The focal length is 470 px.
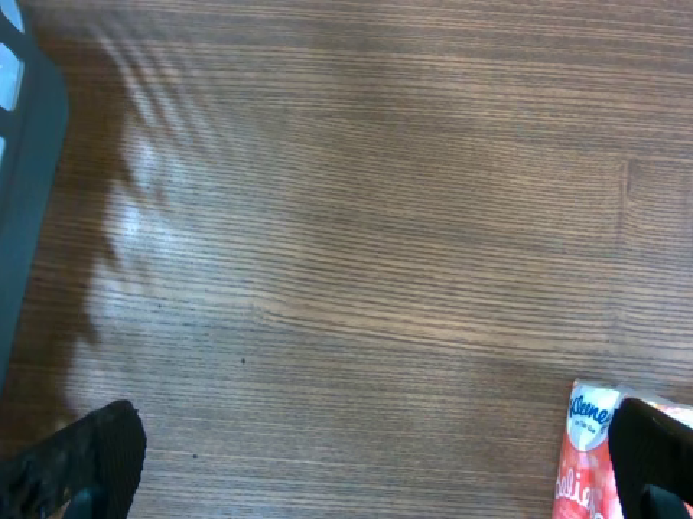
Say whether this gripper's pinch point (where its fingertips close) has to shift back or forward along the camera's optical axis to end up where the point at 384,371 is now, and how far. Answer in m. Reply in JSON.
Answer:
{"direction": "forward", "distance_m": 0.113}

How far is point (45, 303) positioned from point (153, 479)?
0.305 ft

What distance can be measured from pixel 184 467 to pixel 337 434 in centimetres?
6.8

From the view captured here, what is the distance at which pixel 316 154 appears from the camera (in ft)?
0.735

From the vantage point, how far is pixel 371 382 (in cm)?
20.8

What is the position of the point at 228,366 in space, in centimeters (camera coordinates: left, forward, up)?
(5.2, 21.2, -4.8)

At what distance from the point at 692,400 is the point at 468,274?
0.115 meters

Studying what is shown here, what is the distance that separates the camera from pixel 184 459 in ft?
0.682

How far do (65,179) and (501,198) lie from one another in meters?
0.205

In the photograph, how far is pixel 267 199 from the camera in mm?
222

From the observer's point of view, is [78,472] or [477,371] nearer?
[78,472]

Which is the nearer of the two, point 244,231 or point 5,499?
point 5,499

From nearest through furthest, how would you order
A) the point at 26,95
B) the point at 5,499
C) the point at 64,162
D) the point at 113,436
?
the point at 5,499, the point at 113,436, the point at 26,95, the point at 64,162

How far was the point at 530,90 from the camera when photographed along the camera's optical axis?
0.732 feet

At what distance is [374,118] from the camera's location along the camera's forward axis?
0.225 m

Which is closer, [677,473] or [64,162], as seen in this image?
[677,473]

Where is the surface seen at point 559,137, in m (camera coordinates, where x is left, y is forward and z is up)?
(-0.103, 0.219, 0.059)

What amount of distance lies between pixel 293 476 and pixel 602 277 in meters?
0.165

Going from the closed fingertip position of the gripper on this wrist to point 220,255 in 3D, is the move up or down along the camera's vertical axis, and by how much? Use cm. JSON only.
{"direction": "up", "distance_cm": 3.6}

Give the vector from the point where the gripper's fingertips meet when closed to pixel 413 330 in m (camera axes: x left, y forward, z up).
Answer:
(-0.025, 0.115, 0.002)

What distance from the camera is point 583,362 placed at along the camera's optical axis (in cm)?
20.4

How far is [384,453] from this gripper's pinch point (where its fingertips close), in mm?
120

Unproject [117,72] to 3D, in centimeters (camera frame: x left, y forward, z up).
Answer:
(11.1, 23.6, 9.1)

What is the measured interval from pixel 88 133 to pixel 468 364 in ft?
0.685

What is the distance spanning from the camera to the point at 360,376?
0.208 m

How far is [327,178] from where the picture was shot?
222 mm

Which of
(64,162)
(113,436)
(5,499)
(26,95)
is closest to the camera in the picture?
(5,499)
